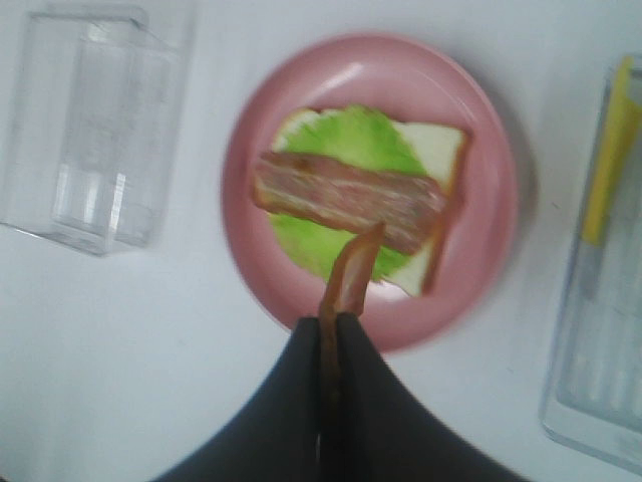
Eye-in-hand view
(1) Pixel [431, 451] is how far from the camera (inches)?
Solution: About 2.6in
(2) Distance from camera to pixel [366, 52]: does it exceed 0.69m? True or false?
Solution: False
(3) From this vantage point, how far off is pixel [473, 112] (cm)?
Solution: About 31.2cm
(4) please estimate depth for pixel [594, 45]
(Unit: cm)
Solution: About 30.3cm
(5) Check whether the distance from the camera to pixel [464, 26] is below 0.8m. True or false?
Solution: True
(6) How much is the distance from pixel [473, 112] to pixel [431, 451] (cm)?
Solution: About 27.6cm
